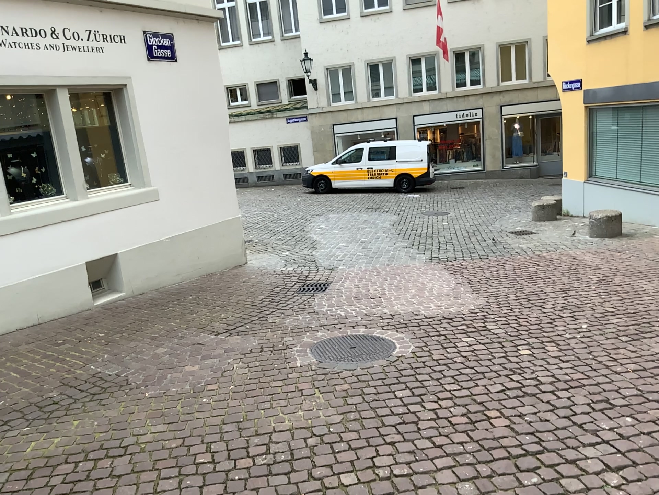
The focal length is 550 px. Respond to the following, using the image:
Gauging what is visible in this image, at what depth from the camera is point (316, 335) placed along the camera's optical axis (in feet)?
16.0

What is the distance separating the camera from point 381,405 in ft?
11.1

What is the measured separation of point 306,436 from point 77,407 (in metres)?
1.72

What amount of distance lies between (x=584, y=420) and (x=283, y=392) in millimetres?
1856

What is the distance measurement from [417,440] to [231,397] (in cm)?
137

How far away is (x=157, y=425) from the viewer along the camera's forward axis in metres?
3.36

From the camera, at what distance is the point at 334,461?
278 centimetres

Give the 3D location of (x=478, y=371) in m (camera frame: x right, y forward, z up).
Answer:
(1.08, 3.81, -0.86)

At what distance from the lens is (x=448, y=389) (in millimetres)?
3545

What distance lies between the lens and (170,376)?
418 cm

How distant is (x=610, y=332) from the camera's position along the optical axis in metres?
4.36

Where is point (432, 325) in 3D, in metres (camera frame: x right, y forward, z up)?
(0.98, 4.95, -0.70)

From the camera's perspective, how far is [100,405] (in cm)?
375

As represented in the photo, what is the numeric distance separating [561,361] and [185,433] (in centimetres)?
259

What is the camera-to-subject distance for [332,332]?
4934 mm

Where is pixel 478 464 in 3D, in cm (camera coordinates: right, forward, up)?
(75, 265, -105)
